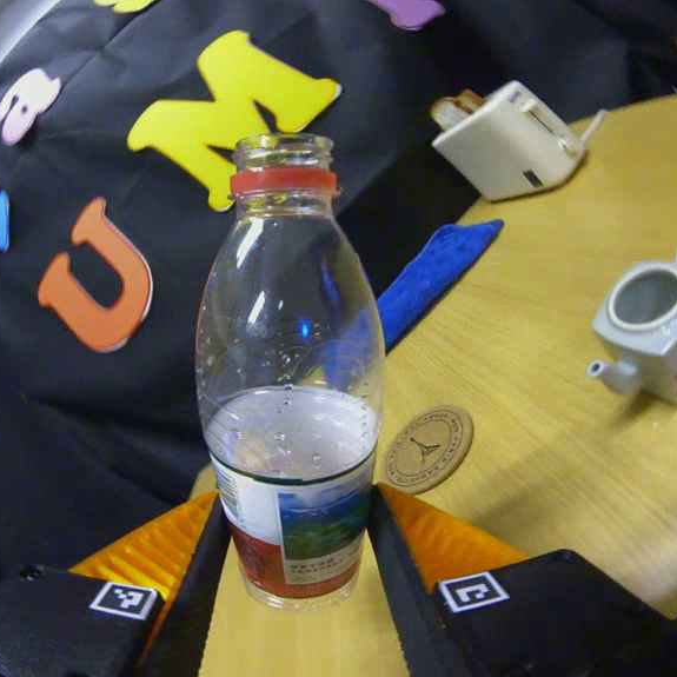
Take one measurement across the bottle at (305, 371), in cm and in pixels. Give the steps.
True size ~ 5.3 cm
Endpoints: (196, 371), (383, 371)
Apparent size = 383 - 196 = 187 px
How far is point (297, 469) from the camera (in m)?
0.097
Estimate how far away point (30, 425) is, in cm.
70.4
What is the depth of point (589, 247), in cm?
26.8
